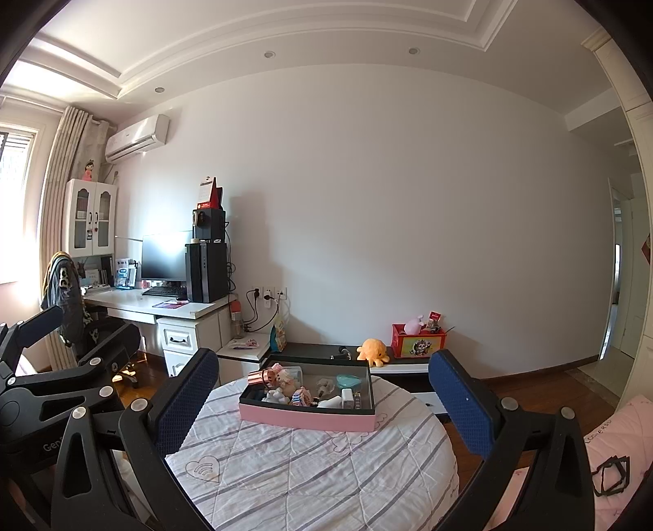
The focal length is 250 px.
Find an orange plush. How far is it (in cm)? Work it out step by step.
Location: (371, 351)
Edges: (358, 352), (387, 352)
Apparent size = 387 - 358 = 29 px
Actual size: about 16.9 cm
Depth = focal length * actual size / apparent size = 250 * 16.9 / 29 = 145.7 cm
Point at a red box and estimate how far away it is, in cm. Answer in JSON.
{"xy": [418, 341], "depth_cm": 143.9}
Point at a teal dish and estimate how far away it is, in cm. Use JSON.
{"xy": [348, 382], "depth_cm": 58.2}
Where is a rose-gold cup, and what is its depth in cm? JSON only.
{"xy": [258, 376], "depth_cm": 51.7}
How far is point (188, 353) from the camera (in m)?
1.245
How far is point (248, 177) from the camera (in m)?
1.656
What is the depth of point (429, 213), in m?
1.559
